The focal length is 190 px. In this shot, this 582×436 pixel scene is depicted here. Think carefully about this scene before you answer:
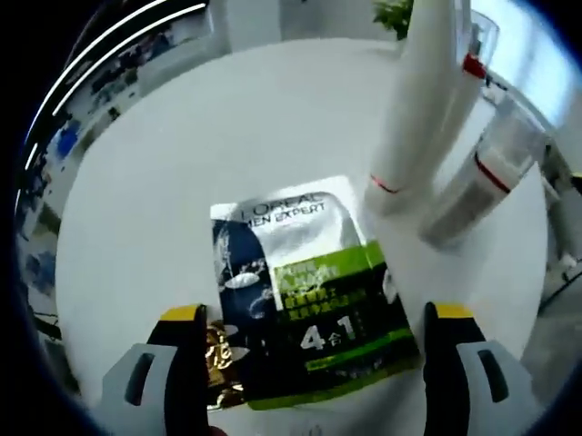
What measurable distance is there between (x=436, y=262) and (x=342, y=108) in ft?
0.730

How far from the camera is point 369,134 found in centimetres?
20.0

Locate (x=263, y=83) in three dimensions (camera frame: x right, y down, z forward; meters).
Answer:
(-0.089, -0.271, 0.293)

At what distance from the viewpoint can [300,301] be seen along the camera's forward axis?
114mm

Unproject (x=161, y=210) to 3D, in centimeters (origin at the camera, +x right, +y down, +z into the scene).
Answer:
(-15.3, -1.4, 15.6)

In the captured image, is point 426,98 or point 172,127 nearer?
point 426,98

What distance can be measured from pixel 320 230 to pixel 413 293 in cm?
8.3

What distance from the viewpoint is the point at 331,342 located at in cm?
10.2

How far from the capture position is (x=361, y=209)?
0.493 ft

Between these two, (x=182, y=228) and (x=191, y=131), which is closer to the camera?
(x=182, y=228)

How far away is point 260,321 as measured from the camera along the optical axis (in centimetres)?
10.9

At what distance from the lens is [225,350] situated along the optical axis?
99 mm

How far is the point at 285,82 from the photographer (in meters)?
0.288

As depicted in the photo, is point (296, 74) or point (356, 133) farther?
point (296, 74)

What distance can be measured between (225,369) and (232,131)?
0.248 meters

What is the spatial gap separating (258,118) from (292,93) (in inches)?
3.56

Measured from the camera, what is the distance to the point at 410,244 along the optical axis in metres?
0.136

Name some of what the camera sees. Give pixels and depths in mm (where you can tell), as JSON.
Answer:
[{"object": "white round table", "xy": [182, 182], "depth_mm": 172}, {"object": "gold packet", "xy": [219, 363], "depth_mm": 94}, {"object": "red band", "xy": [492, 179]}, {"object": "tall white tube", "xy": [423, 101], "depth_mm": 61}]
